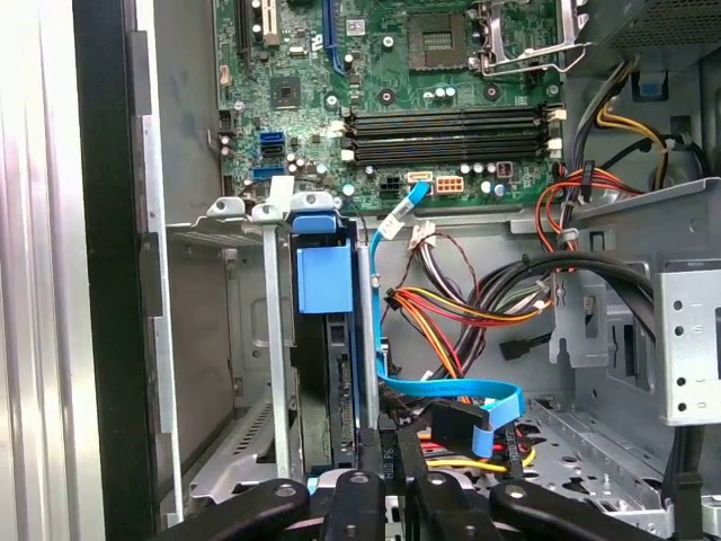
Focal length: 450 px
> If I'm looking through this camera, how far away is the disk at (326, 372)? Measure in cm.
Somewhere near 18.2 centimetres.
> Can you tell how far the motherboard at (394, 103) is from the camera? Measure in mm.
The motherboard at (394, 103) sits about 315 millimetres away.
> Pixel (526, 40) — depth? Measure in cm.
Estimated at 31.3 centimetres.
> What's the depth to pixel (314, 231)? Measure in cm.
It's about 17.3 centimetres away.
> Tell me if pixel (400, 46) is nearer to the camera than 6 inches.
No.
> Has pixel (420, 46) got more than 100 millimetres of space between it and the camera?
Yes.
